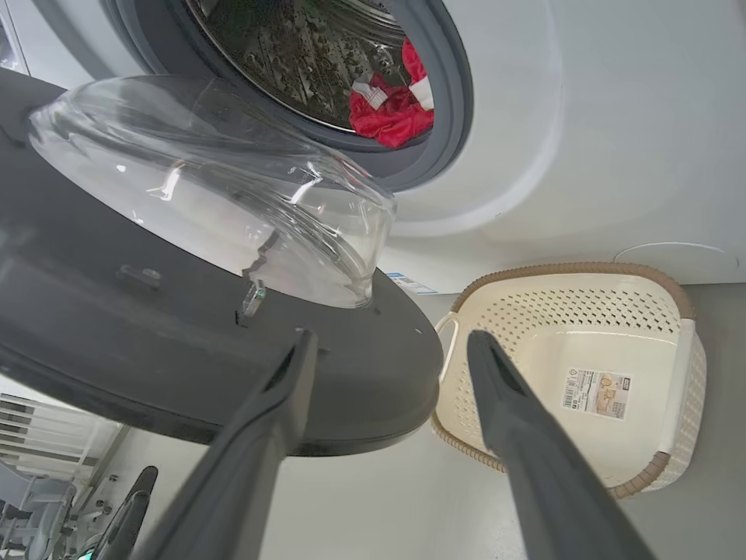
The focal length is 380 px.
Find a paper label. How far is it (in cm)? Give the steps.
Pixel: (595, 391)
Endpoints: (592, 413), (601, 372)
Span in pixels = √((601 − 592)² + (413 − 372)²) = 42 px
True span ≈ 5.5 cm
Depth = focal length × true span ÷ span in pixels = 380 × 5.5 ÷ 42 = 49.8 cm
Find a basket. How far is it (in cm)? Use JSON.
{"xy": [588, 321], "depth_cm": 51.8}
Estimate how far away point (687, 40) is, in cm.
18.9
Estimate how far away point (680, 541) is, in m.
0.379
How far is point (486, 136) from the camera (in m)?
0.333
